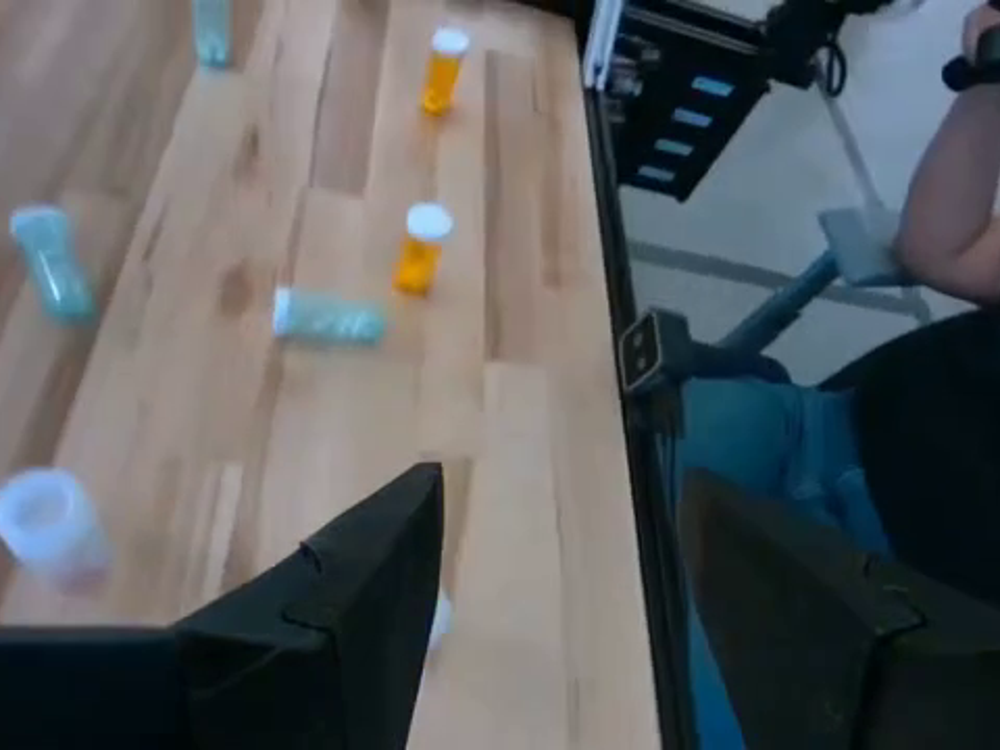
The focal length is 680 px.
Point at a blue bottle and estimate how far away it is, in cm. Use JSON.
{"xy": [42, 230], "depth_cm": 37.0}
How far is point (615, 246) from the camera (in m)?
0.531
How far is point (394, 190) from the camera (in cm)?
49.0
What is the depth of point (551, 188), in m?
0.542
